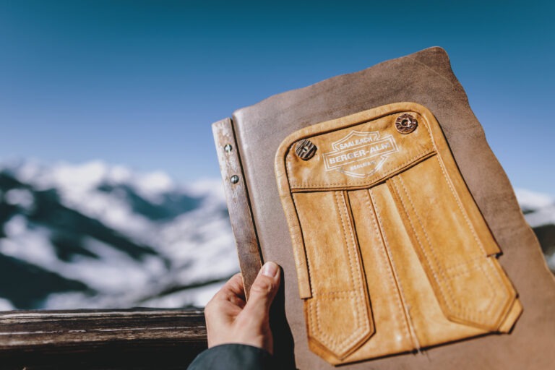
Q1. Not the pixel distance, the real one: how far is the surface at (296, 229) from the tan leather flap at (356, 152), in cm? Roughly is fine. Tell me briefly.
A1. 9 cm

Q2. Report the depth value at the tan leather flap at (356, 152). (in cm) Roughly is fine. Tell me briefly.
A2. Approximately 29 cm.

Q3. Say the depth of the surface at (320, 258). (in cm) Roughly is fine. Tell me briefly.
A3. Roughly 28 cm.

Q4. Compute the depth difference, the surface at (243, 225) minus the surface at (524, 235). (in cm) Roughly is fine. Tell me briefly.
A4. 6 cm behind.

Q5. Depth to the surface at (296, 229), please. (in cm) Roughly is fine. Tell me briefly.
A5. Depth: 29 cm.

